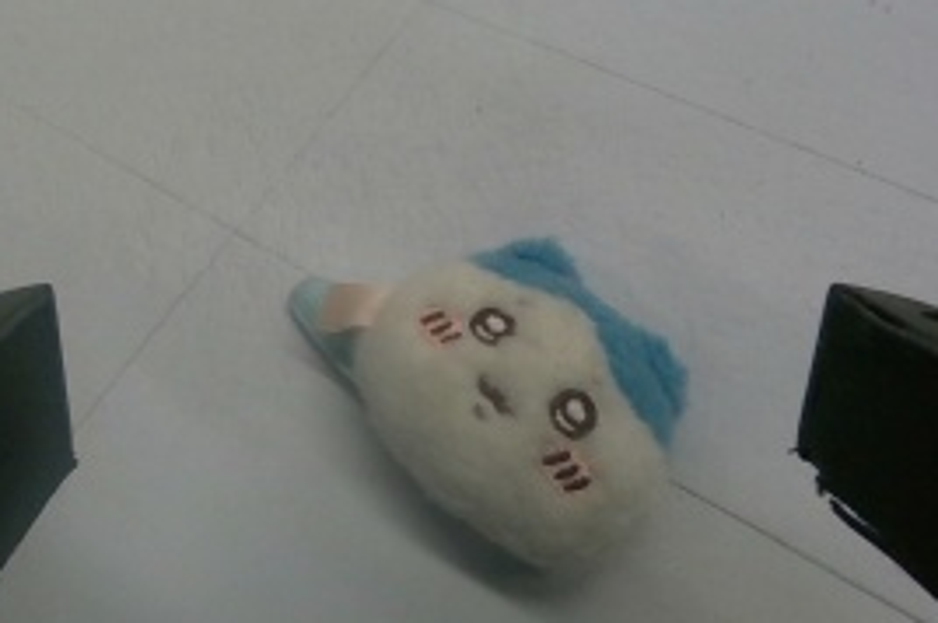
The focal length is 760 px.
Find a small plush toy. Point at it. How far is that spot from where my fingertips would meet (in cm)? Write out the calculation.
Where the fingertips would meet: pixel (422, 309), depth ≈ 11.2 cm
Small plush toy: pixel (516, 386), depth ≈ 13.6 cm
Forward = object depth - fingertip depth = 13.6 - 11.2 = 2.4 cm
Right of the fingertips ≈ 1.9 cm
Down from the fingertips ≈ 1.5 cm
Straight-line distance = √(forward² + right² + down²) = √(2.4² + 1.9² + 1.5²) = 3.4 cm
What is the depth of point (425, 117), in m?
0.209
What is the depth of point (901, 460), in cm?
7.7
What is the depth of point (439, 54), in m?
0.219
